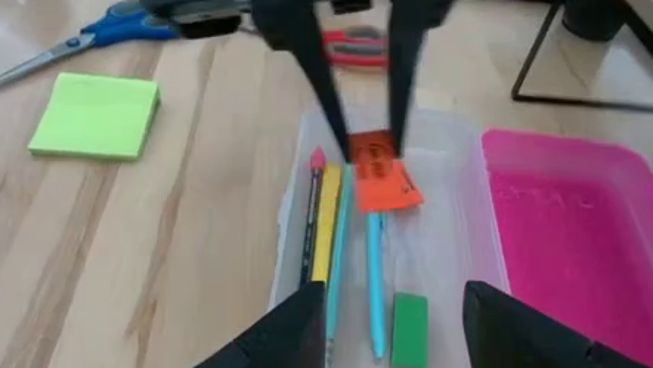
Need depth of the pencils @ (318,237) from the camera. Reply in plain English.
Around 31 centimetres.
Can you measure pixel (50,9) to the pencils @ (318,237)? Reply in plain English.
Around 38 centimetres, point to point.
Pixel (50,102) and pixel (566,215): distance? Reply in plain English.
40 centimetres or so.
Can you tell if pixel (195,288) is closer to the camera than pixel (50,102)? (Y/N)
Y
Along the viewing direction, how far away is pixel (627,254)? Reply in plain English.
Close to 34 centimetres.
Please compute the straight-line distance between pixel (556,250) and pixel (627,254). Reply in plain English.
I get 5 centimetres.
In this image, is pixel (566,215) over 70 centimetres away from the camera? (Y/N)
N
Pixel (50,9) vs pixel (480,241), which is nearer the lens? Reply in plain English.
Pretty sure it's pixel (480,241).
